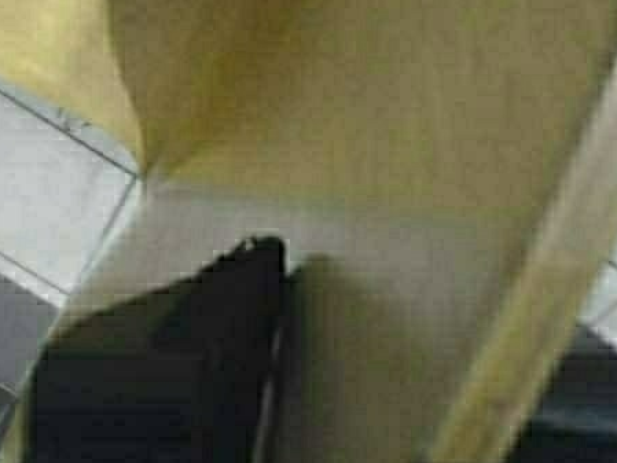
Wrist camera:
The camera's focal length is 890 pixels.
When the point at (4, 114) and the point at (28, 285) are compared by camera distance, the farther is the point at (28, 285).
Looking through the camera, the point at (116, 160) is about 42.1in away.
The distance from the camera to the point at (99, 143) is 42.3in.
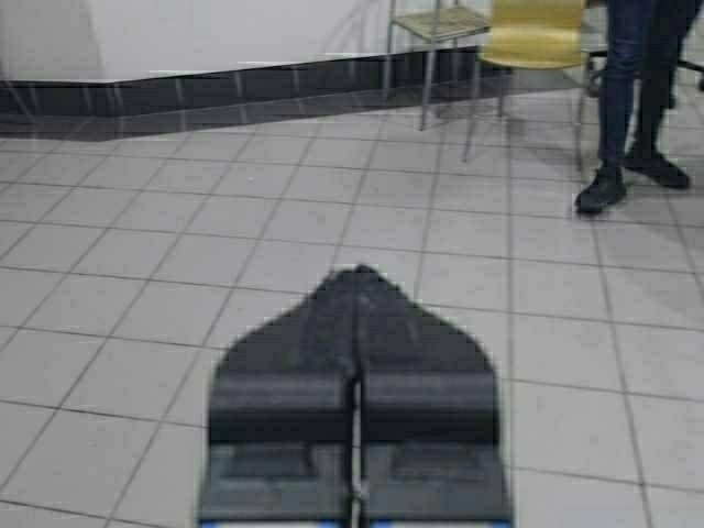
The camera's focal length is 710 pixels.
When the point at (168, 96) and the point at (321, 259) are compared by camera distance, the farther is the point at (168, 96).
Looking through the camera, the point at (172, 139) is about 113.3in away.
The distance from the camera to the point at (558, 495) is 56.9in.
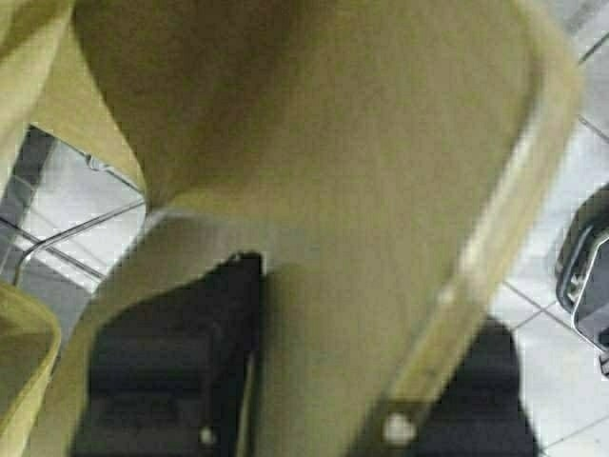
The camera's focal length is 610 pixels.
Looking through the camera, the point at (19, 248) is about 43.4in away.
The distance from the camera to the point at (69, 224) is 41.1in.
